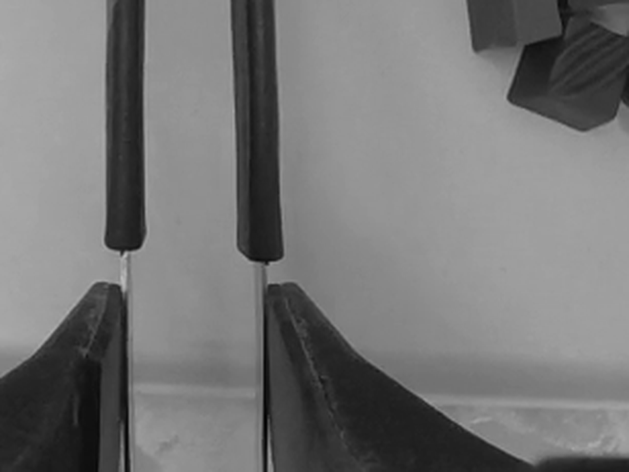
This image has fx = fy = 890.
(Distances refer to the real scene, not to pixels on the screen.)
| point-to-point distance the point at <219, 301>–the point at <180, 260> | 0.015 meters |
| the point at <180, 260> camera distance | 0.230 meters |
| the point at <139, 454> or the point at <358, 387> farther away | The point at <139, 454> |
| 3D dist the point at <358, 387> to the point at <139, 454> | 0.152 meters |
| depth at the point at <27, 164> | 0.215 meters |
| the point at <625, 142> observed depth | 0.266 meters |
